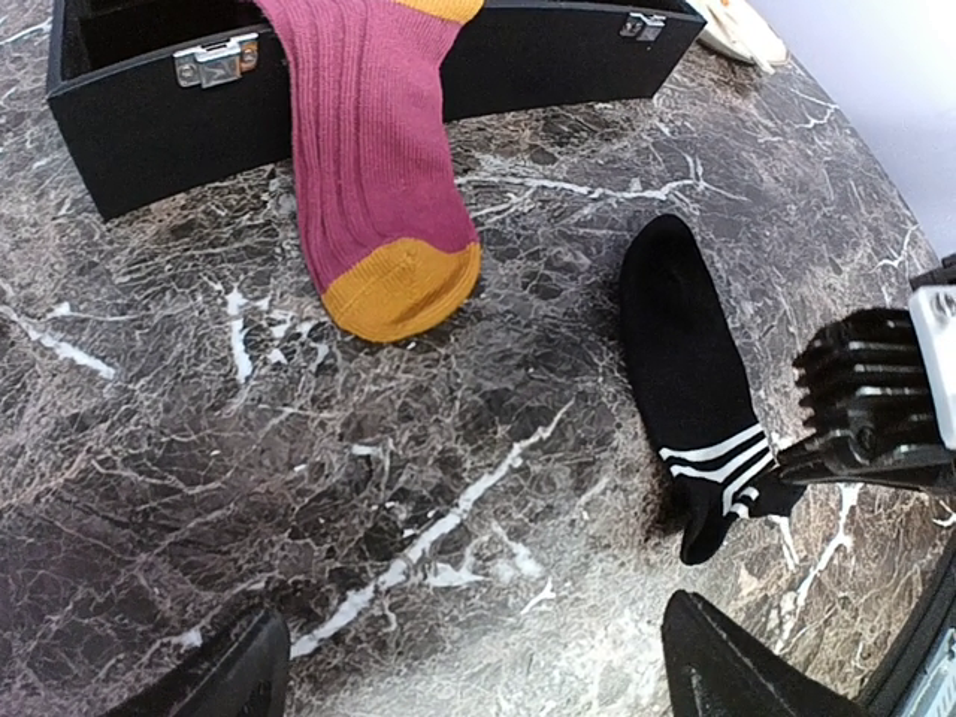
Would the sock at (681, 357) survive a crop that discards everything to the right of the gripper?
no

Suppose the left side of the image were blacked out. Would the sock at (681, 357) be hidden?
no

